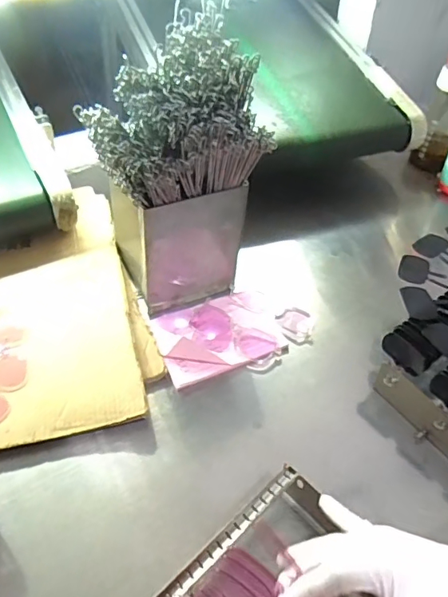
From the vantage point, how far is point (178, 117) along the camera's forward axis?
0.48 metres

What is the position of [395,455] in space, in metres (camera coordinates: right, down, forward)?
(0.236, 0.216, 0.707)

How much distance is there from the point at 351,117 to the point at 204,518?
76.8cm

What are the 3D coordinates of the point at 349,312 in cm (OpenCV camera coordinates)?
(19.8, 2.1, 79.3)

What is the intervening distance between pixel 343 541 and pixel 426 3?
3.816 feet

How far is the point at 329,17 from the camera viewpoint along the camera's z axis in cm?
112.6

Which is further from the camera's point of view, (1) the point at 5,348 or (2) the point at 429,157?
(2) the point at 429,157

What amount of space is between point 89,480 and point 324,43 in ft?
3.41

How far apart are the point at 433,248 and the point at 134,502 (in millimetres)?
537

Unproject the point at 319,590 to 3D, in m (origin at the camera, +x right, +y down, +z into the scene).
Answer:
(0.071, 0.218, 0.384)

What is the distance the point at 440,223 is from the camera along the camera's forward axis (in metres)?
1.03

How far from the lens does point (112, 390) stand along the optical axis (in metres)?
0.63

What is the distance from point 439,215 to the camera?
104.0 cm

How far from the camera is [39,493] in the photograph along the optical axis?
1.805 ft

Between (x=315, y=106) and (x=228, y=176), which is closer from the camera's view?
(x=228, y=176)

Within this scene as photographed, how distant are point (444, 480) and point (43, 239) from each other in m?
0.67

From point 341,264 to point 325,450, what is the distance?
0.35 meters

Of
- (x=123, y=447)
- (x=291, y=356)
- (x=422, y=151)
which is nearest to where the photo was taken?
(x=123, y=447)

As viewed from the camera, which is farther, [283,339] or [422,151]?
[422,151]

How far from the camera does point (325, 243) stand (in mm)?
882

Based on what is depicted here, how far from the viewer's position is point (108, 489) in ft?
1.85

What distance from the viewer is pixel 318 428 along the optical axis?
2.114 ft

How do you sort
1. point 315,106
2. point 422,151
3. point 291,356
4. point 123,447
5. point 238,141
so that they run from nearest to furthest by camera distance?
point 238,141, point 123,447, point 291,356, point 315,106, point 422,151
